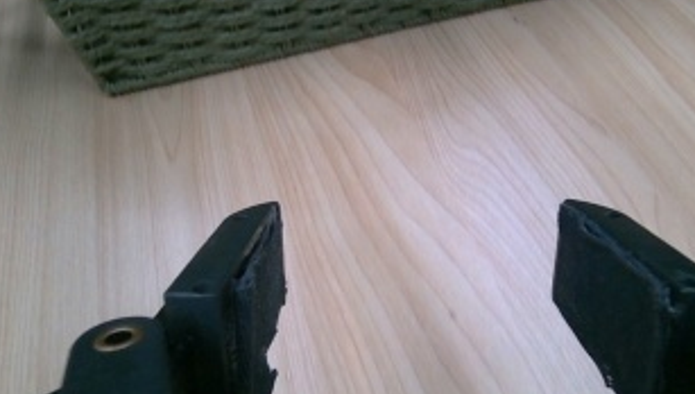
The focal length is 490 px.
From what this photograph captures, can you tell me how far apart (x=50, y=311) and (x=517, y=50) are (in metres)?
0.291

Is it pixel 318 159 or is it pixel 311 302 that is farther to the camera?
pixel 318 159

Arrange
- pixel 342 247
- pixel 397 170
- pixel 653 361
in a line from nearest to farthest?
1. pixel 653 361
2. pixel 342 247
3. pixel 397 170

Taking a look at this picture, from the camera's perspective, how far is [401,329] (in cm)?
21.4

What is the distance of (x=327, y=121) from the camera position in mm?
284

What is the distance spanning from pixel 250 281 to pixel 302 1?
9.63 inches

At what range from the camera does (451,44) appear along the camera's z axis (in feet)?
1.019

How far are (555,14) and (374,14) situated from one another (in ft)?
0.399

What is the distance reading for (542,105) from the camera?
0.276 m

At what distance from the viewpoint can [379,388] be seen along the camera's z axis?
20.1 centimetres

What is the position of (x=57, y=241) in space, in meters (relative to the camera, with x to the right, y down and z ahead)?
(-0.145, 0.022, 0.255)

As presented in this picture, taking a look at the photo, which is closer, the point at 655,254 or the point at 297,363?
the point at 655,254

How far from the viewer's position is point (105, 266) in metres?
0.245

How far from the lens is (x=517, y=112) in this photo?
27.5 cm

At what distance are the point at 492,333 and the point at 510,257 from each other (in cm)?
3.9

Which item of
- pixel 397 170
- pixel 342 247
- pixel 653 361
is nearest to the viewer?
pixel 653 361

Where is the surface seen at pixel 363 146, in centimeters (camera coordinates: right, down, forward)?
(0.9, -2.8, 27.1)

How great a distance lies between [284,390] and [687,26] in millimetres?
325

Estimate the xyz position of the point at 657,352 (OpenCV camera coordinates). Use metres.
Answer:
(0.043, 0.022, 0.065)

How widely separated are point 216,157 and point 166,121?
0.044 m

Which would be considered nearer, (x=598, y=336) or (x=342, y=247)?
(x=598, y=336)

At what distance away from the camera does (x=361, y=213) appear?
0.248 meters

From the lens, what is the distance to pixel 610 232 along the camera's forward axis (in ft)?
0.261
